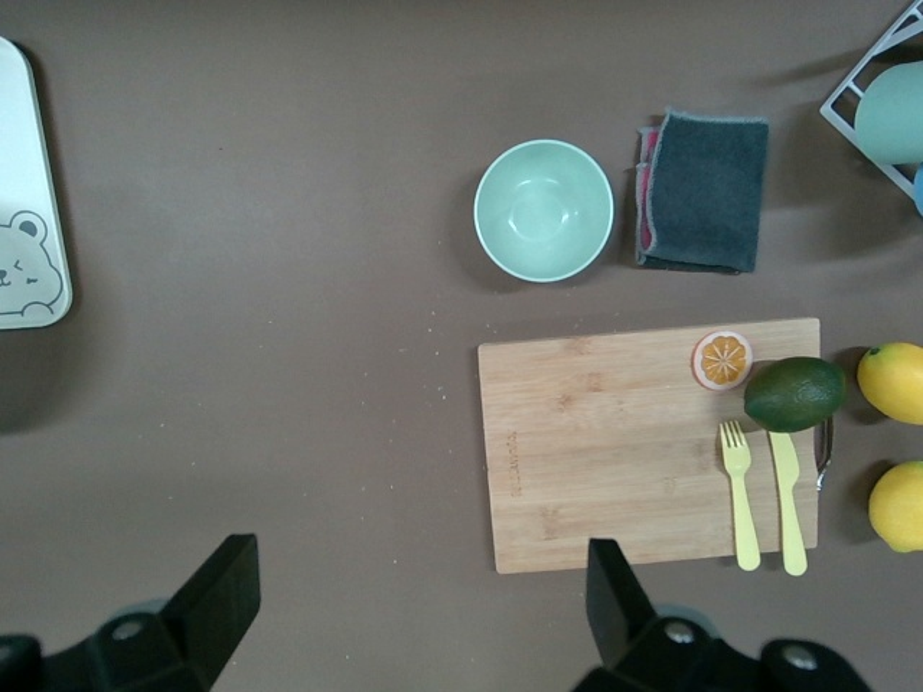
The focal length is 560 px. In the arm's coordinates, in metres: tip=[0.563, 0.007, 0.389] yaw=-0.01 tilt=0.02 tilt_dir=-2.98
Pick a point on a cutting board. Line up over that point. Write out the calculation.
Cutting board: at (600, 424)
Going straight down, the gripper lands at: (459, 362)
Offset right in the image ~ 0.136 m
Offset up in the image ~ -0.062 m
Image right, in the arm's axes = (cos(yaw), sin(yaw)) = (cos(-0.01), sin(-0.01)) = (1.000, -0.010)
Image up, in the arm's axes = (-sin(yaw), cos(yaw)) = (0.010, 1.000)
Move = offset right * image right + offset up * image up = 0.136 * (1.000, -0.010) + (-0.062) * (0.010, 1.000) = (0.135, -0.063) m
Goal = tip + move = (0.563, 0.007) + (0.135, -0.063) = (0.698, -0.056) m
Length of the move = sqrt(0.135**2 + (-0.063)**2) = 0.149 m
Lined up already (within 0.02 m)? 0.149 >= 0.02, so no
